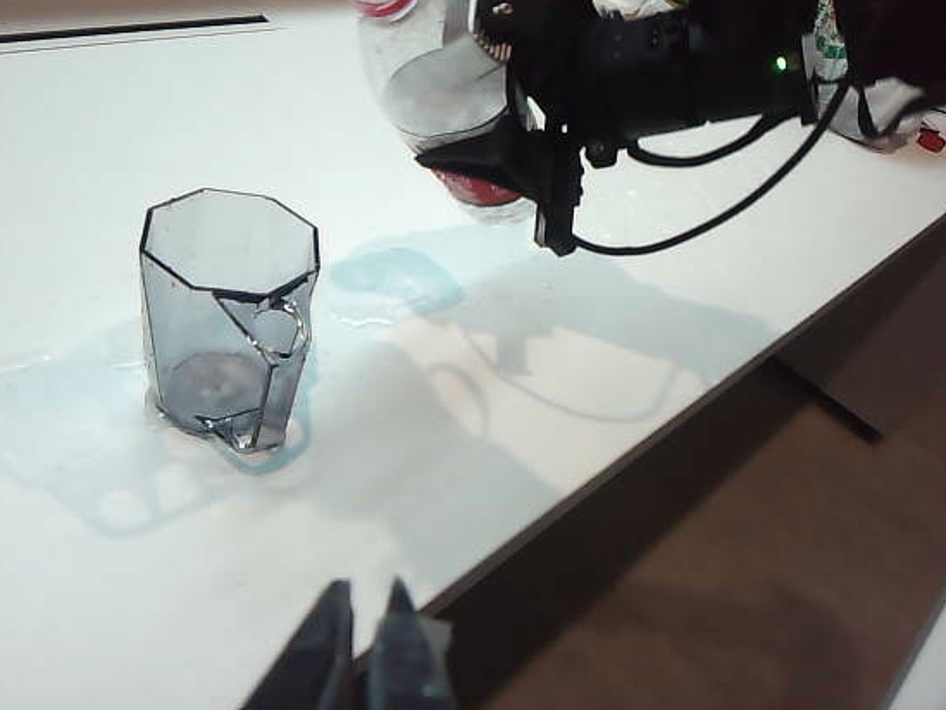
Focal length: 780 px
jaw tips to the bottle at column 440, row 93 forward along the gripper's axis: 12 in
